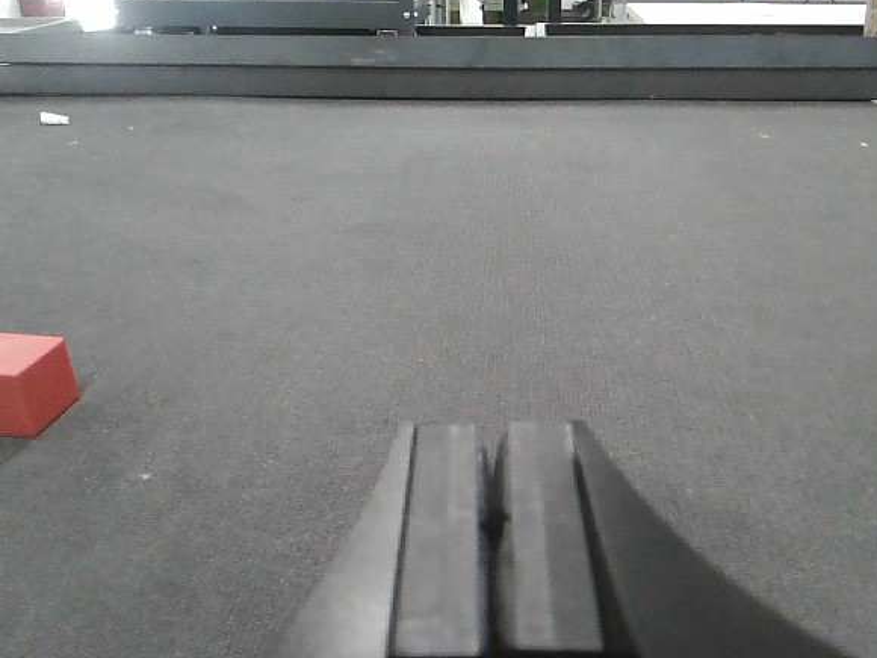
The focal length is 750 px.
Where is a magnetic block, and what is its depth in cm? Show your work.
Pixel: (30, 380)
Edges: (40, 335), (40, 433)
Size in pixels = 433 - 335 = 98 px
Real size ~ 4.7 cm
Distance from the camera = focal length * real size / size in pixels = 750 * 4.7 / 98 = 36.0 cm
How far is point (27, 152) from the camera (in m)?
0.776
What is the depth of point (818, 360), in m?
0.406
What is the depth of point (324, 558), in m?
0.282
